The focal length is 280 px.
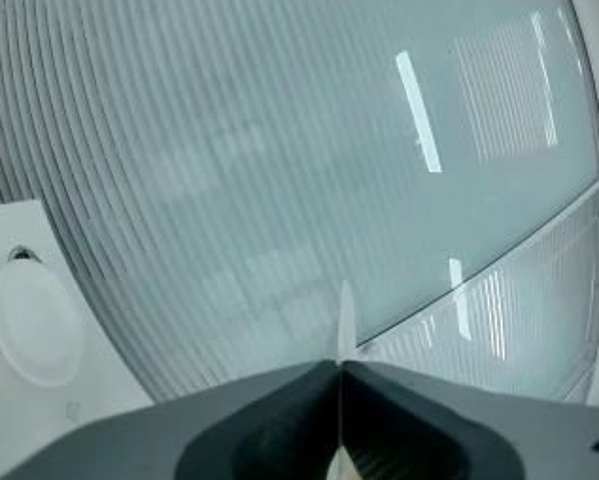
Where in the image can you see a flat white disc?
[36, 318]

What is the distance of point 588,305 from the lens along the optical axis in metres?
0.882

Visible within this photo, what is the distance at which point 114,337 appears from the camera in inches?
18.07

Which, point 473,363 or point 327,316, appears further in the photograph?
point 473,363

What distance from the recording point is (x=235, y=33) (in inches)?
16.21

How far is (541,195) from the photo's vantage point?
0.648 m

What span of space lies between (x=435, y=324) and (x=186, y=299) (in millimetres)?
547

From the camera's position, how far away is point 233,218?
0.477 metres

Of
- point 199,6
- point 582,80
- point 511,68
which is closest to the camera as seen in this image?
point 199,6

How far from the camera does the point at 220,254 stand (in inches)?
19.03

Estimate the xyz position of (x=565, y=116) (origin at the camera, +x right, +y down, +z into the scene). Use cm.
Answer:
(85.0, -38.8, 62.9)

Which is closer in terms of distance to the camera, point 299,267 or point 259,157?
point 259,157

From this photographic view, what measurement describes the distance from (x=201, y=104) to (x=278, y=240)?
0.264 m

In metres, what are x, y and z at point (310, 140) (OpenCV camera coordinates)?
(0.018, -0.174, 0.479)

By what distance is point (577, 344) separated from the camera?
3.016ft

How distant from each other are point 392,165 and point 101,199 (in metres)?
0.521

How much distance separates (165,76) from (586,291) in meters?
1.573

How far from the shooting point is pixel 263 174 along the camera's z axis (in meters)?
0.474
